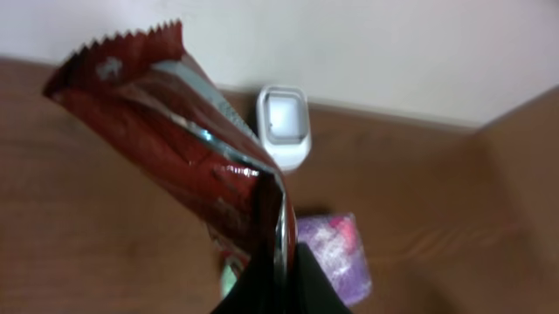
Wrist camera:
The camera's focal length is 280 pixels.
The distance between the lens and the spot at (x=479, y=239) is 68.8 cm.
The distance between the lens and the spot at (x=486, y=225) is 72.6 cm.
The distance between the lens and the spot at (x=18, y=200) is 33.3 cm.
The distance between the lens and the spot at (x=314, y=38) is 45.3 cm.
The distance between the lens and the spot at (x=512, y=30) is 51.6 cm.
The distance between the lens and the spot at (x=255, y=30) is 42.1 cm.
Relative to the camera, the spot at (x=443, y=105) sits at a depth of 73.3 cm.
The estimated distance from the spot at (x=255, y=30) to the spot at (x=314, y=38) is 9.6 cm.
